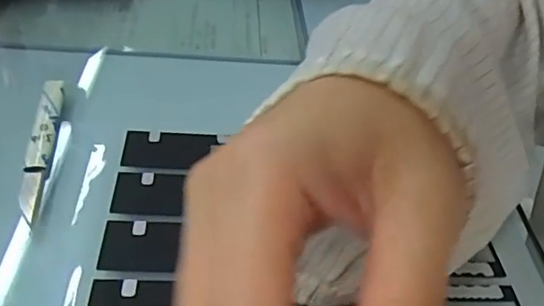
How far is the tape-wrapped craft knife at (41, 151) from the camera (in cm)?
28.9
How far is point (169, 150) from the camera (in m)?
0.29
